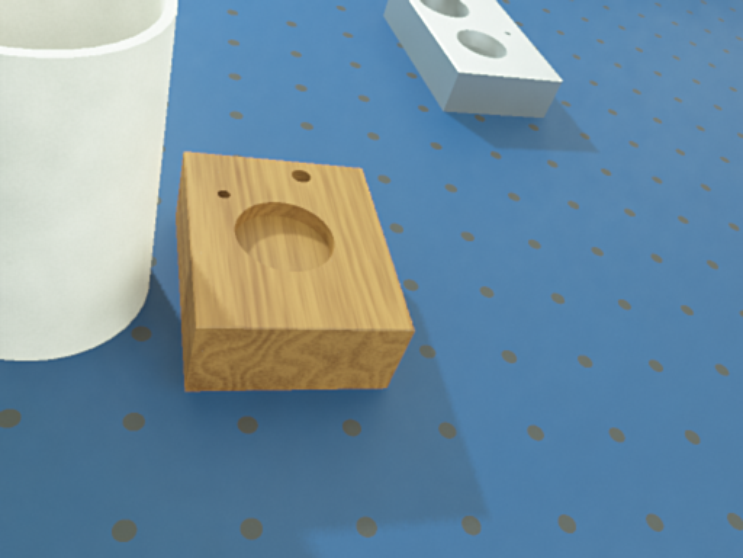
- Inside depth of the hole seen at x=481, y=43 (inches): 0.4
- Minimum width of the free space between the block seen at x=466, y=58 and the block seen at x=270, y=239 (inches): 5.5
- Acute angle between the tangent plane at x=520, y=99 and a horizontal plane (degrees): 90
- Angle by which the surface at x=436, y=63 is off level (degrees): 90
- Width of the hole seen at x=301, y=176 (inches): 0.3
